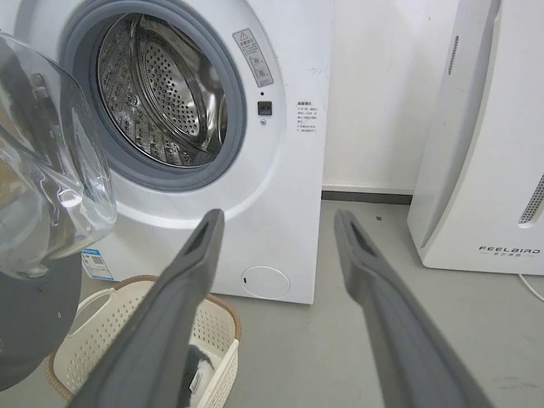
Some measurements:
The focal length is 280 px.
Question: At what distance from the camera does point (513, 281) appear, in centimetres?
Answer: approx. 71.3 cm

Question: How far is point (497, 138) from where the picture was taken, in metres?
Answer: approx. 0.526 m

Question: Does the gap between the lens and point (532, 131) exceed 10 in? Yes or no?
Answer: yes

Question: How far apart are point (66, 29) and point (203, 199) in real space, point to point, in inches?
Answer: approx. 14.1 in

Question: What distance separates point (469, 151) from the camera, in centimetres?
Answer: approx. 56.7 cm

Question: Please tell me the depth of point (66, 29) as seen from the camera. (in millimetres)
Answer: approx. 431 mm

